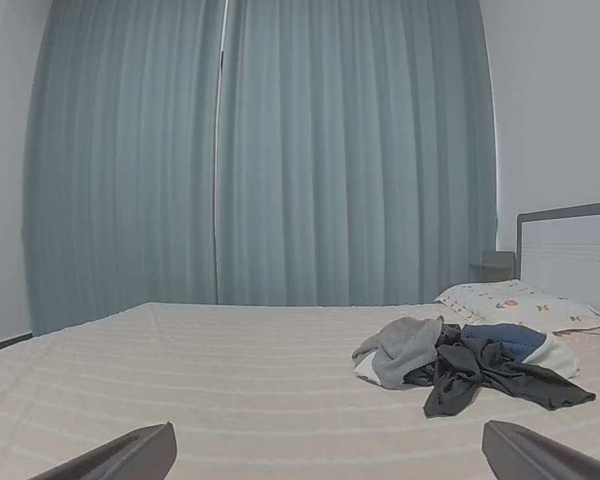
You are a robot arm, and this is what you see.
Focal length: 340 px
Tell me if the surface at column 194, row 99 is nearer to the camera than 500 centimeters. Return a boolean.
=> true
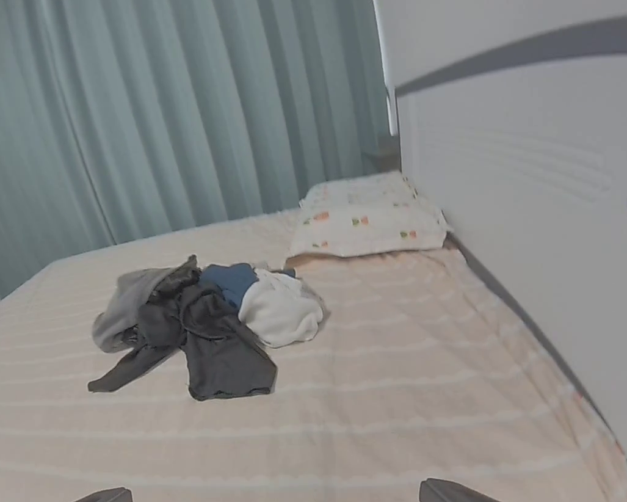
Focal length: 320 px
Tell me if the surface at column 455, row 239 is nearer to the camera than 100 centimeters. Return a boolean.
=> true
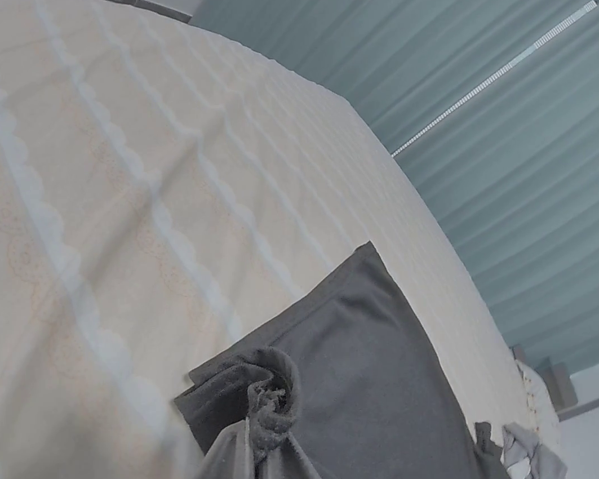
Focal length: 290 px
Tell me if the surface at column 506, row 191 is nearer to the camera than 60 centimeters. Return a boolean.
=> false
